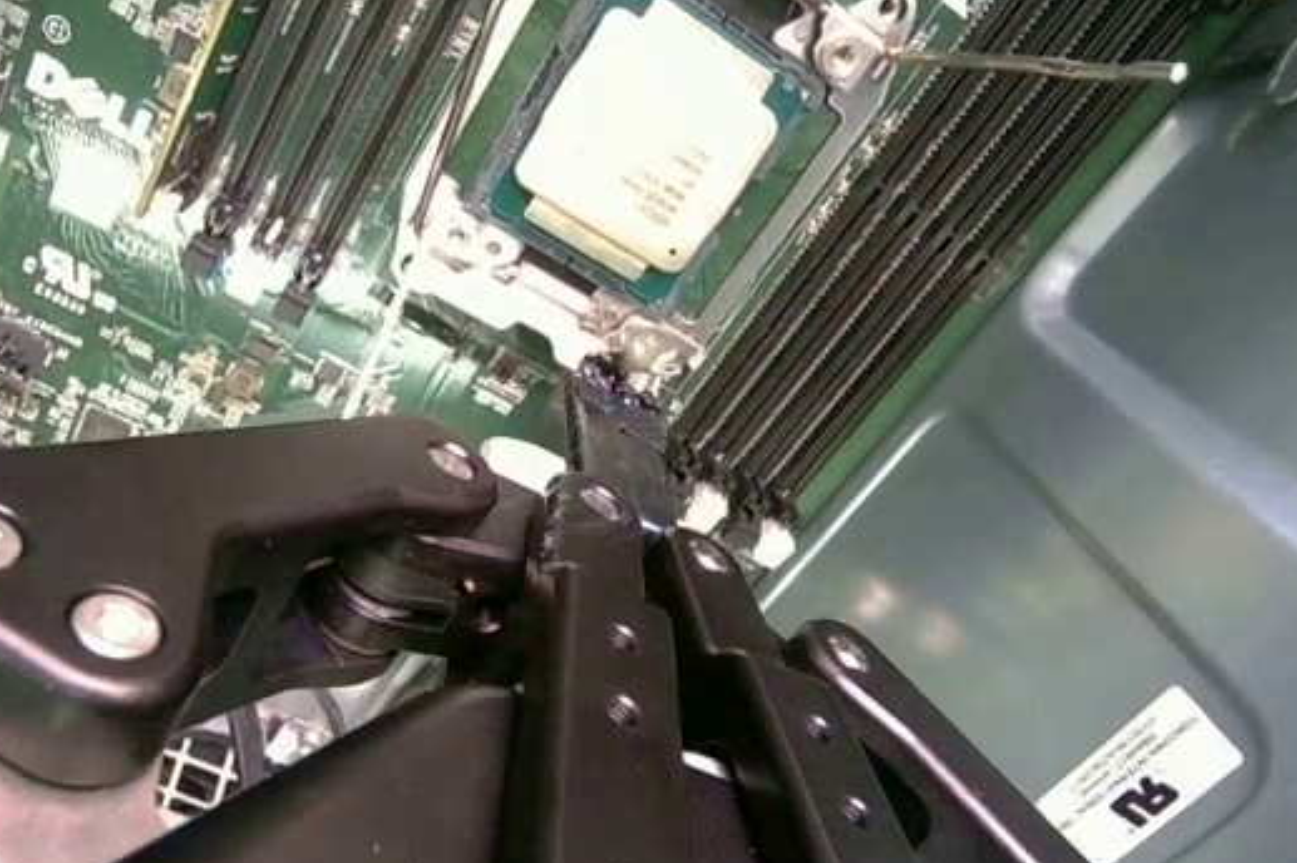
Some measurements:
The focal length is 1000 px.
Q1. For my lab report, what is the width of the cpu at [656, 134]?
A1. Best guess: 1.7 inches.

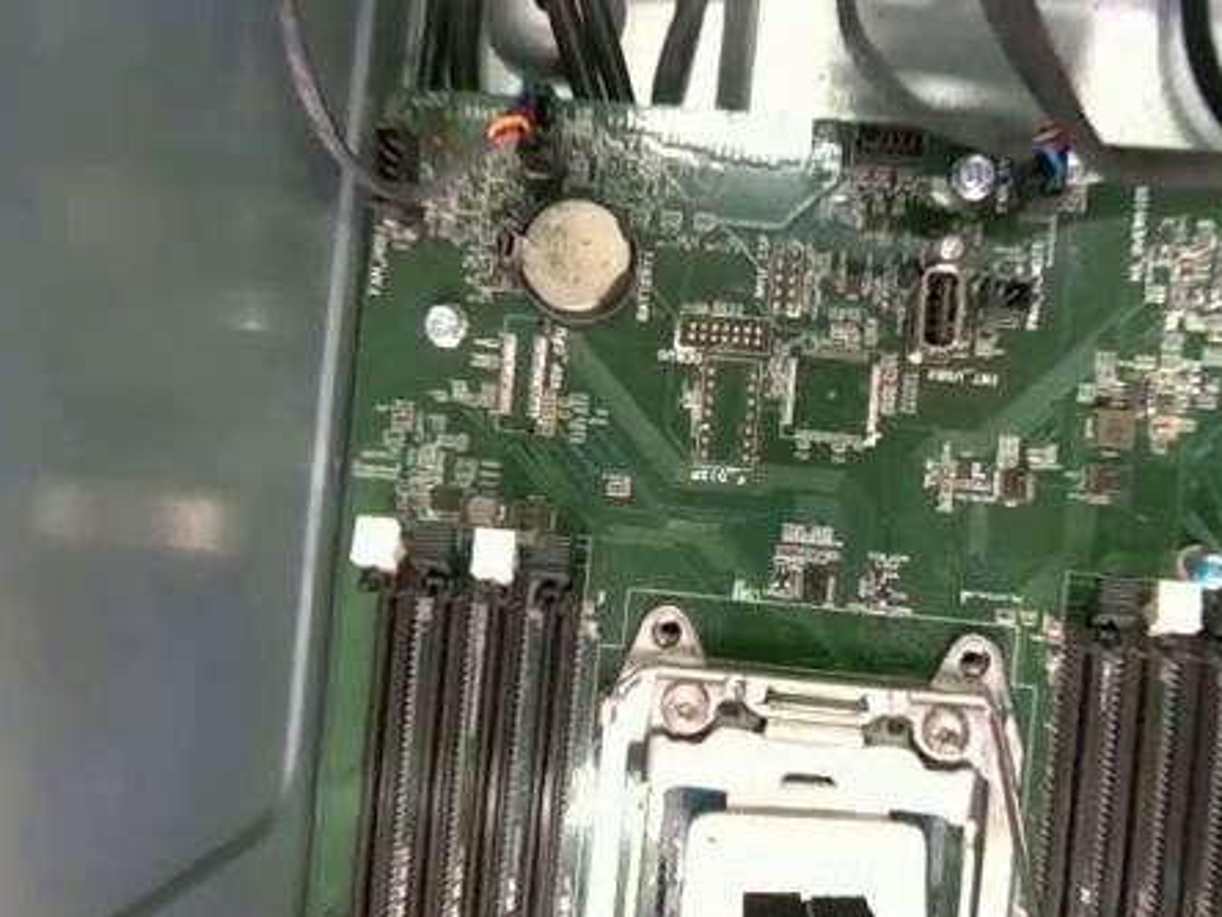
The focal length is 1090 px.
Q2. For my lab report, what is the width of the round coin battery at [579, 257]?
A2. Best guess: 0.8 inches.

